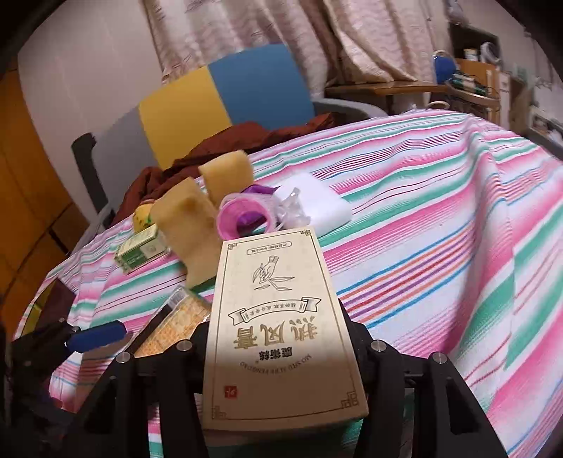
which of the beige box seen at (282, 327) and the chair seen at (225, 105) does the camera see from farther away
The chair.
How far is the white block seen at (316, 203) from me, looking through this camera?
18.1cm.
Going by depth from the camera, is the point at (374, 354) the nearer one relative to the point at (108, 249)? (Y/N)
Y.
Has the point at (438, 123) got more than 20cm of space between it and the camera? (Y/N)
Y.
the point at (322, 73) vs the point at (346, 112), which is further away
The point at (322, 73).
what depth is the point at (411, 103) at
68.7cm.
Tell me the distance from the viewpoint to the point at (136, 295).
19.3cm.
